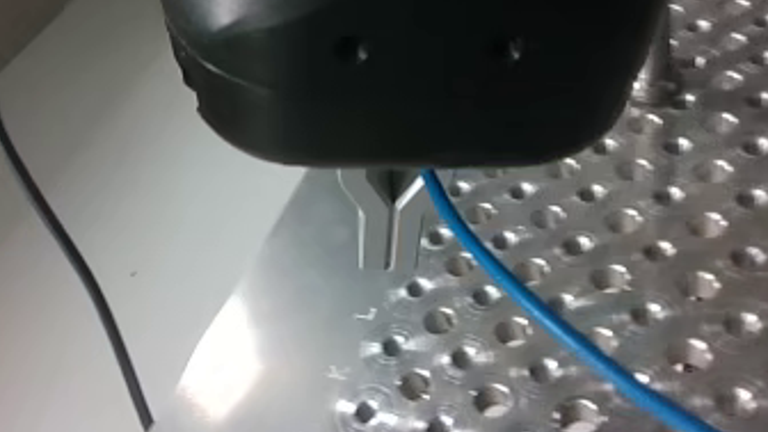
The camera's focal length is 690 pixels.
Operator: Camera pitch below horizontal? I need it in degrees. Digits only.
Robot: 42
